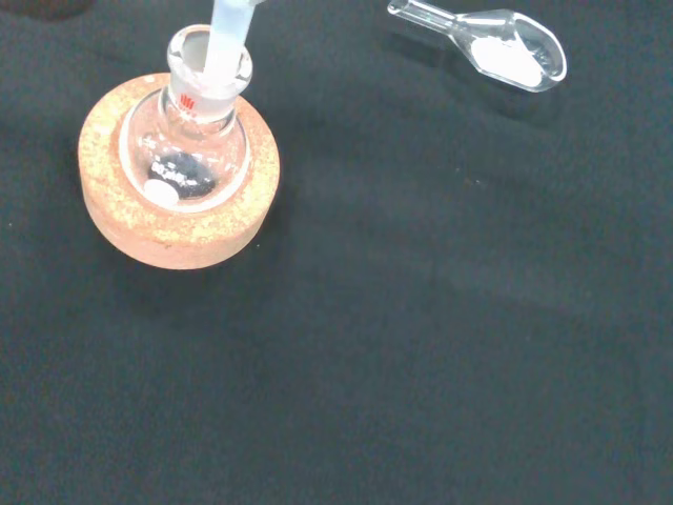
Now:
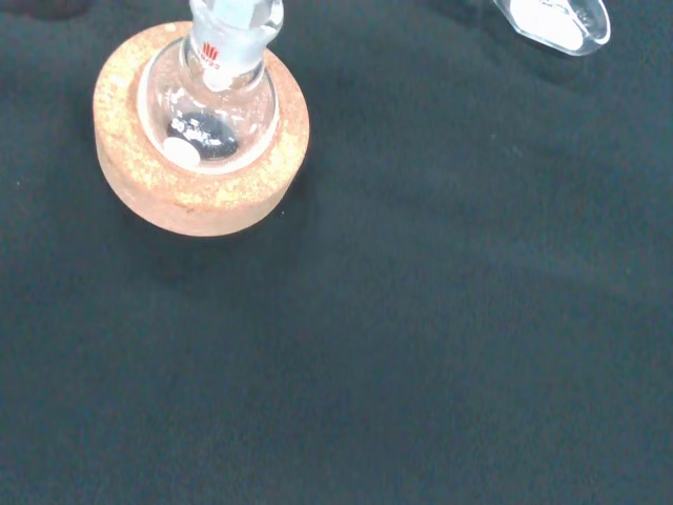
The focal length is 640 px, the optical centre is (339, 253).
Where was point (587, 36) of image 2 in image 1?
[544, 74]
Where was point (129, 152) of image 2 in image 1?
[111, 194]
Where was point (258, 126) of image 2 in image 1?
[231, 167]
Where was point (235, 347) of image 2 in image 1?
[213, 373]
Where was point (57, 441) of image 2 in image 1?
[45, 464]
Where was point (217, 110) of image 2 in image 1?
[193, 154]
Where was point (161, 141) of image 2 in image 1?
[142, 183]
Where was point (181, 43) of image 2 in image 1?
[159, 94]
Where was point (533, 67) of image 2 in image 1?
[495, 104]
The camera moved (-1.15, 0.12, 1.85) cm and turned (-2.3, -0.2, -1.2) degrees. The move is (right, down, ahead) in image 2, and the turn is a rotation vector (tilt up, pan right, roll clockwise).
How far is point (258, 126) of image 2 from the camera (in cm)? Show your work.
Match in image 1: (231, 167)
Lens distortion: small
Corrected for the turn = (231, 167) rotated by (2.3, 0.2, 1.2) degrees = (235, 139)
Disparity in x = 235 - 258 = -23 px
Pixels from centre = 235 - 339 = -104 px
Depth = (focal length · move right - pixels from centre · move ahead) / disparity = (640 · (-1.15) - (-104) · 1.85) / (-23) = (-736 - (-192.4)) / (-23) = -543.6 / (-23) = 23.6 cm
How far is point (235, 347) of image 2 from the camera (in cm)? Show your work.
Match in image 1: (213, 373)
Lens distortion: small
Corrected for the turn = (213, 373) rotated by (2.3, 0.2, 1.2) degrees = (214, 344)
Disparity in x = 214 - 235 = -21 px
Pixels from centre = 214 - 339 = -125 px
Depth = (focal length · move right - pixels from centre · move ahead) / disparity = (640 · (-1.15) - (-125) · 1.85) / (-21) = (-736 - (-231.25)) / (-21) = -504.75 / (-21) = 24.0 cm
